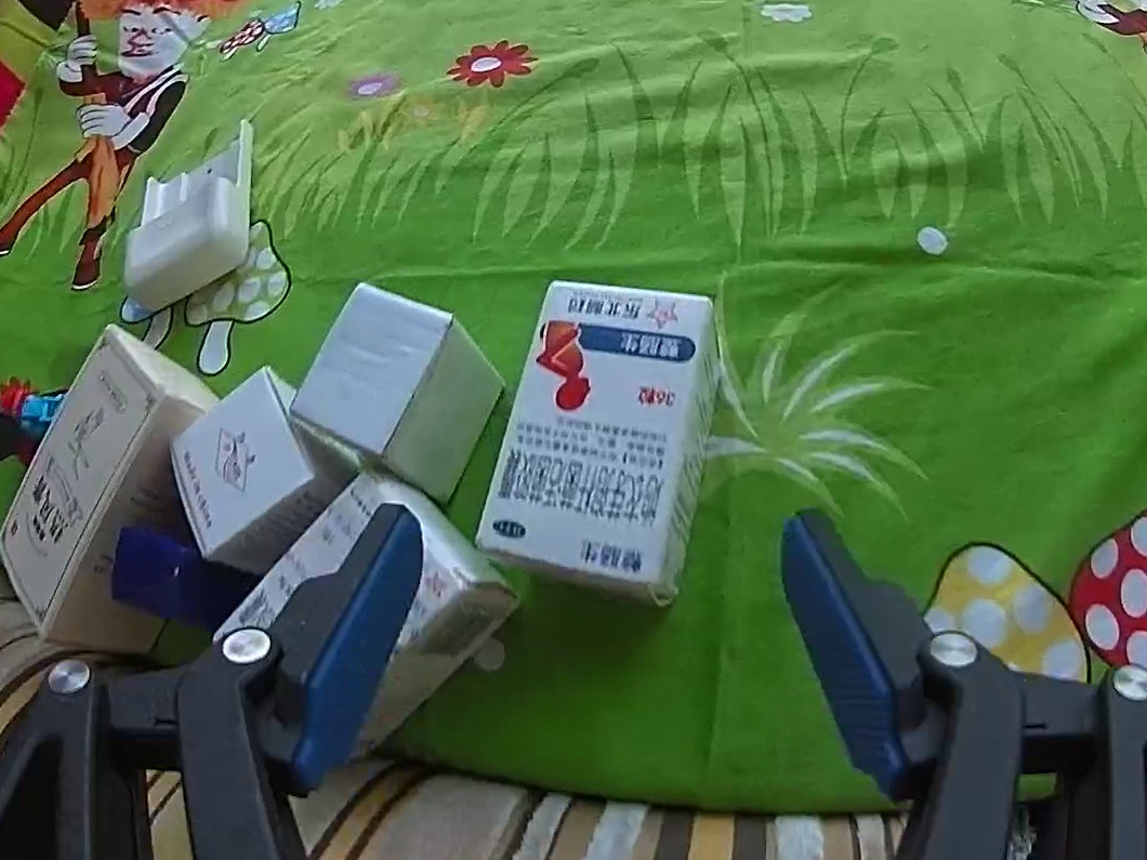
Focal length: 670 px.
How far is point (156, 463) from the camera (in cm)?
16.0
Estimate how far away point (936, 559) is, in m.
0.150
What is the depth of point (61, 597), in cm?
13.9
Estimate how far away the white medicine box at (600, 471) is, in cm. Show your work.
True span ~ 6.7 cm
Opposite edges: (572, 581), (647, 289)
Span in pixels = sqrt((647 - 572)**2 + (581 - 289)**2) = 301 px
Depth = focal length * true span / span in pixels = 670 * 6.7 / 301 = 14.9 cm
